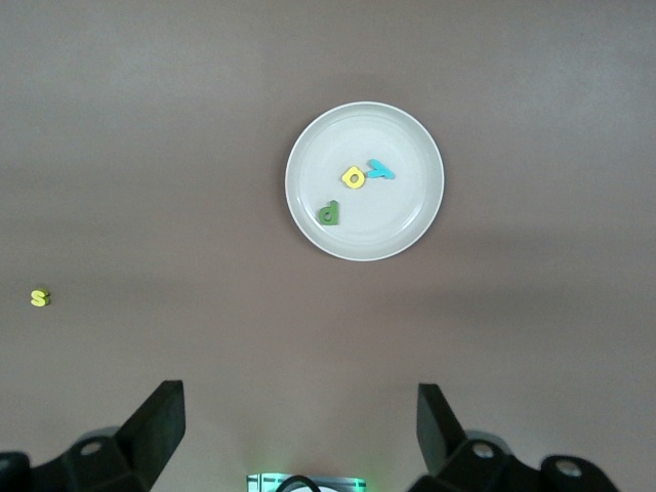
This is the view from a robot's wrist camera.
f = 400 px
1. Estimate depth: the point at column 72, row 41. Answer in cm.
47.7
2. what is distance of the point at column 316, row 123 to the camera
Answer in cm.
47.6
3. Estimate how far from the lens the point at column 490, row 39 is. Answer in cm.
47.0
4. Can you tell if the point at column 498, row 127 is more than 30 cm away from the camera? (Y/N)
Y.
